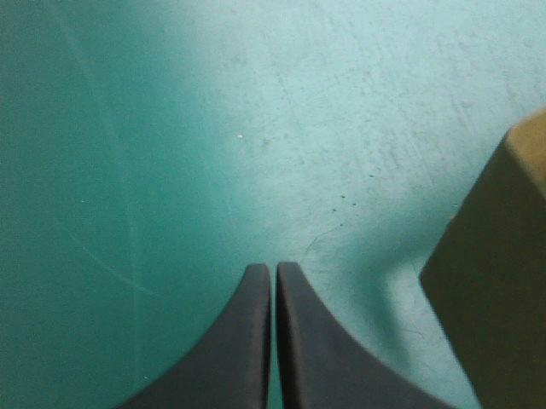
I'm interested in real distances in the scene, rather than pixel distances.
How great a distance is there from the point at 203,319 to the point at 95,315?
0.080 metres

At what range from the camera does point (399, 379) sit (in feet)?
0.215

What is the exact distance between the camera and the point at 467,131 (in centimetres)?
35.5

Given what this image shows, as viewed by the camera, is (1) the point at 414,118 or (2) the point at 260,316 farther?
(1) the point at 414,118

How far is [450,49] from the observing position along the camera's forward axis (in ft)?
1.223

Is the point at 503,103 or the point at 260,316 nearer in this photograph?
the point at 260,316

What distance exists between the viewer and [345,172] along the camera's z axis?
347 mm

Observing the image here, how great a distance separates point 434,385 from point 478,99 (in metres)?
0.232

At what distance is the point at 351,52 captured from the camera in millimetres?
372

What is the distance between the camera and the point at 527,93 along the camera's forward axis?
0.363 metres

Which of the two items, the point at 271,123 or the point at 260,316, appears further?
the point at 271,123

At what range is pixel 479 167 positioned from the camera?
348 mm

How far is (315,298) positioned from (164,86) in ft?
1.008

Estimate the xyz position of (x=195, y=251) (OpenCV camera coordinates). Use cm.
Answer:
(-5.8, 5.4, 33.1)

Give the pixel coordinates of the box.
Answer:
(498, 289)

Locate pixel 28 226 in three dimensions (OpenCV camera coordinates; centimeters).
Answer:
(-18.9, 3.4, 33.5)

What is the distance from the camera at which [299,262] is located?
12.95 inches

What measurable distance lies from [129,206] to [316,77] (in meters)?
0.191
